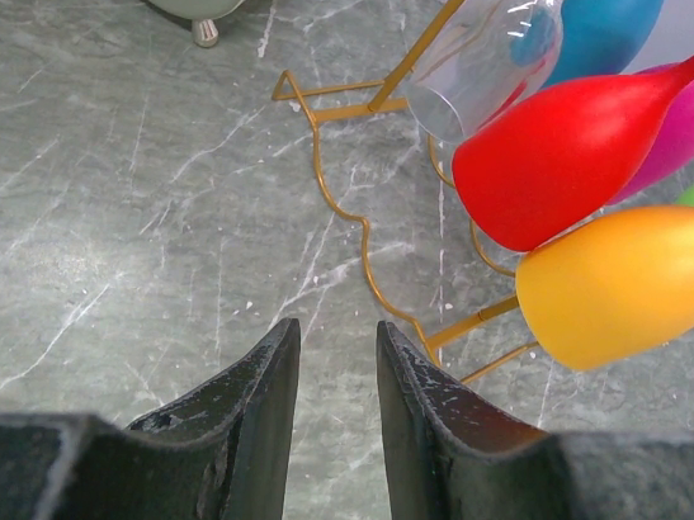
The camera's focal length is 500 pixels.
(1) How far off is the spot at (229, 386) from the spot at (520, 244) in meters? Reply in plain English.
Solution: Approximately 0.245 meters.
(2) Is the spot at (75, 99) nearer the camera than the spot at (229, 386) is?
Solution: no
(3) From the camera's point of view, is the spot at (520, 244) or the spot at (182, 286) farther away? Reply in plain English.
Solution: The spot at (182, 286) is farther.
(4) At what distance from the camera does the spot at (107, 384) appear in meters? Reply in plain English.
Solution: Its depth is about 0.350 meters.
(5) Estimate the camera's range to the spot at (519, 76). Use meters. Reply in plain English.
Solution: 0.291 meters.
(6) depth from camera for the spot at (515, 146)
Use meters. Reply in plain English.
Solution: I'd say 0.274 meters.
